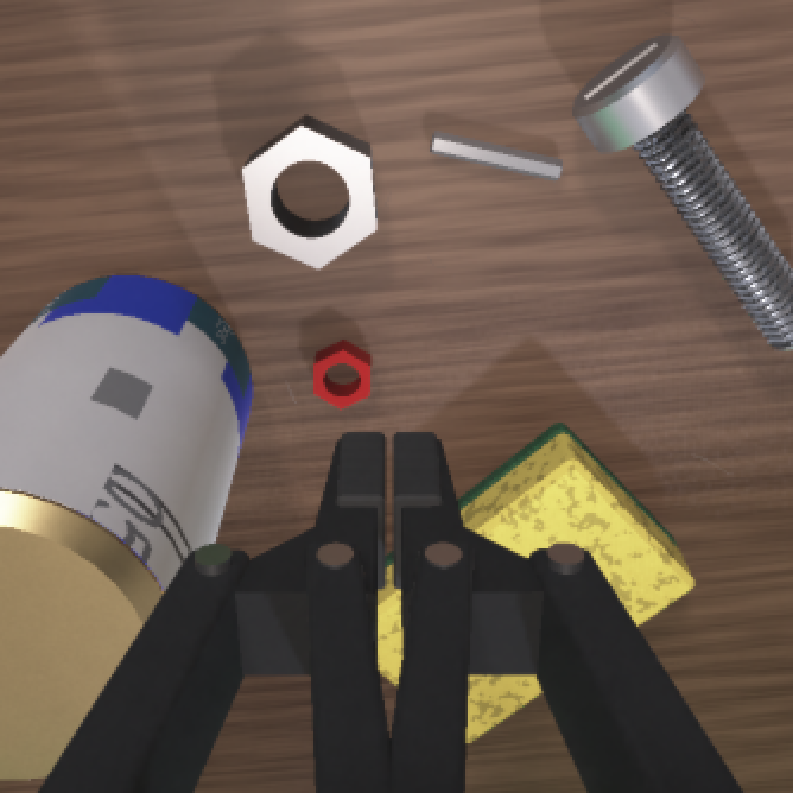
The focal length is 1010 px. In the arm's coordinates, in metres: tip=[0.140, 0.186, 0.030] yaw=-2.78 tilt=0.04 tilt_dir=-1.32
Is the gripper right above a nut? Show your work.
Nut: pixel (297, 229)
Where the gripper would land: (386, 239)
Offset right in the image: about -0.024 m
Offset up in the image: about 0.006 m
Image right, in the arm's axes = (cos(yaw), sin(yaw)) = (cos(-2.78), sin(-2.78)) = (-0.935, -0.354)
Image up, in the arm's axes = (-sin(yaw), cos(yaw)) = (0.354, -0.935)
Move = offset right * image right + offset up * image up = -0.024 * (-0.935, -0.354) + 0.006 * (0.354, -0.935) = (0.025, 0.003) m
New position = tip + move = (0.140, 0.186) + (0.025, 0.003) = (0.165, 0.189) m
Distance to move = sqrt(0.025^2 + 0.003^2) = 0.025 m
Lined up (within 0.02 m)? 0.025 >= 0.02, so no
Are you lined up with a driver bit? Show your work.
Driver bit: pixel (495, 155)
Where the gripper would land: (386, 239)
Offset right in the image: about 0.028 m
Offset up in the image: about 0.024 m
Image right, in the arm's axes = (cos(yaw), sin(yaw)) = (cos(-2.78), sin(-2.78)) = (-0.935, -0.354)
Image up, in the arm's axes = (-sin(yaw), cos(yaw)) = (0.354, -0.935)
Move = offset right * image right + offset up * image up = 0.028 * (-0.935, -0.354) + 0.024 * (0.354, -0.935) = (-0.018, -0.032) m
New position = tip + move = (0.140, 0.186) + (-0.018, -0.032) = (0.122, 0.154) m
Distance to move = sqrt((-0.018)^2 + (-0.032)^2) = 0.037 m
Lined up (within 0.02 m)? 0.037 >= 0.02, so no
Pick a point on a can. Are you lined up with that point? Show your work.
Can: pixel (39, 528)
Where the gripper would land: (386, 239)
Offset right in the image: about -0.060 m
Offset up in the image: about -0.015 m
Image right, in the arm's axes = (cos(yaw), sin(yaw)) = (cos(-2.78), sin(-2.78)) = (-0.935, -0.354)
Image up, in the arm's axes = (-sin(yaw), cos(yaw)) = (0.354, -0.935)
Move = offset right * image right + offset up * image up = -0.060 * (-0.935, -0.354) + (-0.015) * (0.354, -0.935) = (0.051, 0.035) m
New position = tip + move = (0.140, 0.186) + (0.051, 0.035) = (0.191, 0.221) m
Distance to move = sqrt(0.051^2 + 0.035^2) = 0.062 m
Lined up (within 0.02 m)? 0.062 >= 0.02, so no
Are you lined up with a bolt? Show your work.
Bolt: pixel (696, 181)
Where the gripper would land: (386, 239)
Offset right in the image: about 0.076 m
Offset up in the image: about 0.021 m
Image right, in the arm's axes = (cos(yaw), sin(yaw)) = (cos(-2.78), sin(-2.78)) = (-0.935, -0.354)
Image up, in the arm's axes = (-sin(yaw), cos(yaw)) = (0.354, -0.935)
Move = offset right * image right + offset up * image up = 0.076 * (-0.935, -0.354) + 0.021 * (0.354, -0.935) = (-0.064, -0.047) m
New position = tip + move = (0.140, 0.186) + (-0.064, -0.047) = (0.076, 0.139) m
Distance to move = sqrt((-0.064)^2 + (-0.047)^2) = 0.079 m
Lined up (within 0.02 m)? 0.079 >= 0.02, so no
